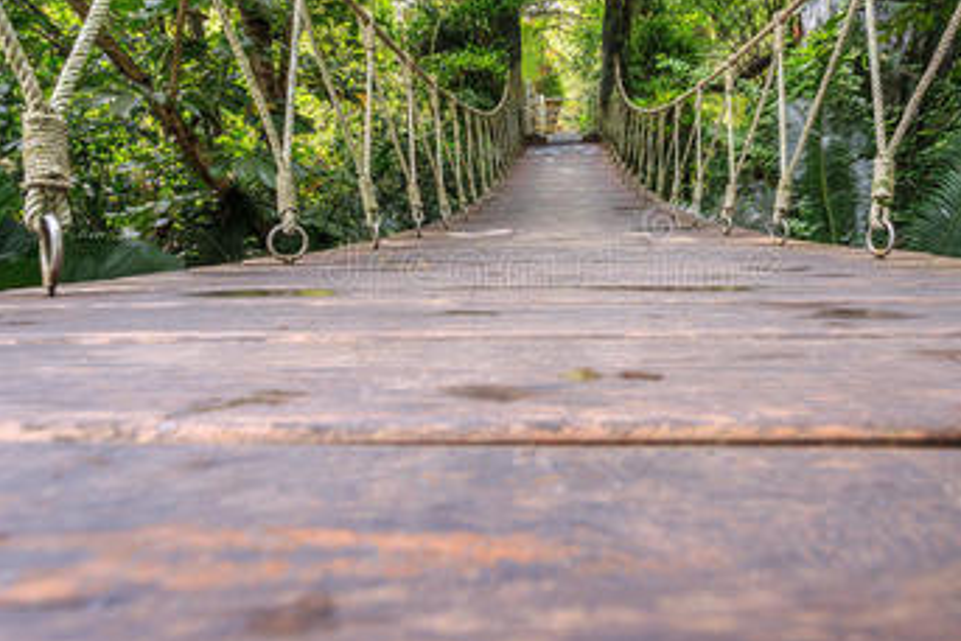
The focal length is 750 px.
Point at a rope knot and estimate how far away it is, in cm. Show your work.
Pixel: (46, 166)
Endpoints: (37, 222), (43, 113)
Size in the image = sqrt((43 - 37)^2 + (222 - 113)^2) = 109 px
True size: about 16.0 cm
Depth = focal length * true size / size in the image = 750 * 16.0 / 109 = 110.1 cm
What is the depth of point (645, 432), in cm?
63.5
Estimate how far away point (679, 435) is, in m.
0.635
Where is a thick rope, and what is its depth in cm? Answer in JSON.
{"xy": [222, 12], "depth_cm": 165.2}
